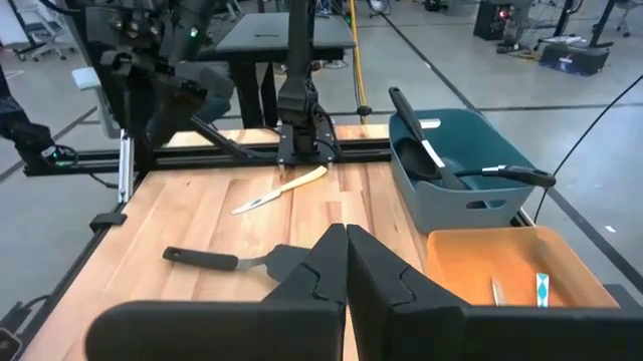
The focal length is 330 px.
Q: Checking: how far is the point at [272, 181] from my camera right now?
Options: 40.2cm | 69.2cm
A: 69.2cm
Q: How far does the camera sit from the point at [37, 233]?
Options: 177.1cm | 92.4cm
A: 177.1cm
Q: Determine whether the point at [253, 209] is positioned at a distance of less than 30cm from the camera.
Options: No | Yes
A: No
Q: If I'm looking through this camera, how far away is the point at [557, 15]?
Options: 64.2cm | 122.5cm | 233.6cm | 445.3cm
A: 445.3cm
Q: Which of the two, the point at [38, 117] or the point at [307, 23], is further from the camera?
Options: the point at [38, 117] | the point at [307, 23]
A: the point at [38, 117]
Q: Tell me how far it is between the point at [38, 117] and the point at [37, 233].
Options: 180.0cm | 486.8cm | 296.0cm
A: 180.0cm
